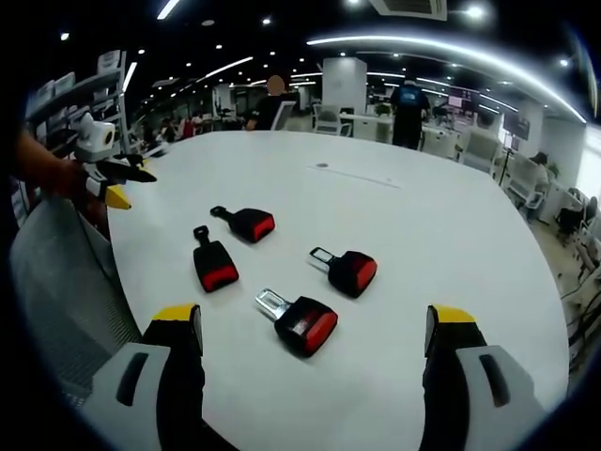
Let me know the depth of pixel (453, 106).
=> 7.7 feet
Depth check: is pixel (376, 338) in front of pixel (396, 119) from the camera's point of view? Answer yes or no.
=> yes
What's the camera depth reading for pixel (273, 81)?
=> 4.8 feet
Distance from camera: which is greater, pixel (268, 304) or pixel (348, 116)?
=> pixel (348, 116)
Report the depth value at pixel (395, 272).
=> 0.8 feet
